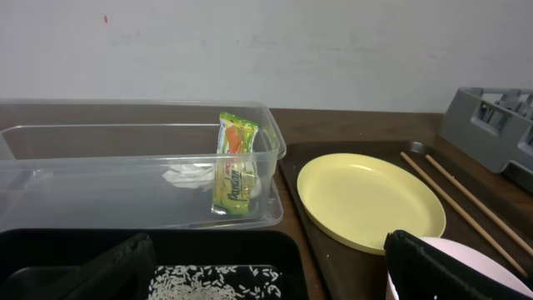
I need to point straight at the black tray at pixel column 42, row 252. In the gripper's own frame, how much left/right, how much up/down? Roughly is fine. left 20 cm, then down 12 cm
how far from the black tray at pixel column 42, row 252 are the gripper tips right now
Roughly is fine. 25 cm
